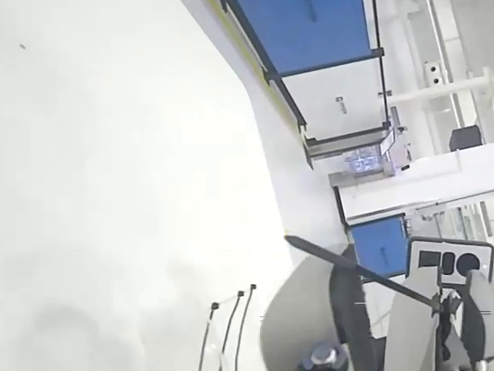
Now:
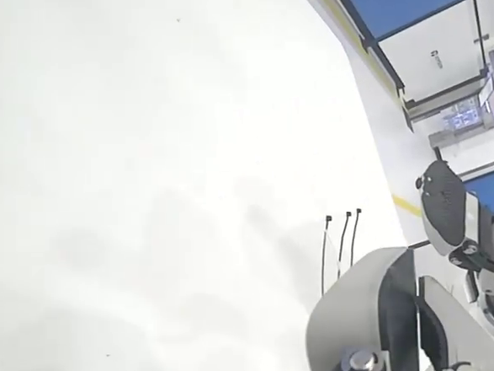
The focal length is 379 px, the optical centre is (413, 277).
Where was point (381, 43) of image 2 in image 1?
[285, 79]
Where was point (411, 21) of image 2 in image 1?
[317, 65]
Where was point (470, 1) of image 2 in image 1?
[376, 60]
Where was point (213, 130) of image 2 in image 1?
[64, 190]
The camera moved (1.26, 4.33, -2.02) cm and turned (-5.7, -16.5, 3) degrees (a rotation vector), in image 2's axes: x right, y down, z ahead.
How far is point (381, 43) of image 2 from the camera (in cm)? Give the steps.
In image 1: (285, 79)
Lens distortion: small
Corrected for the turn = (285, 79) rotated by (5.7, 16.5, -3) degrees = (384, 46)
Parallax in x = 384 − 381 = 3 px, too small to triangulate
Estimated depth ≈ 267.3 cm
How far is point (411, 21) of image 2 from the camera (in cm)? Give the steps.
In image 1: (317, 65)
Lens distortion: small
Corrected for the turn = (317, 65) rotated by (5.7, 16.5, -3) degrees = (414, 24)
Parallax in x = 414 − 411 = 3 px, too small to triangulate
Estimated depth ≈ 250.4 cm
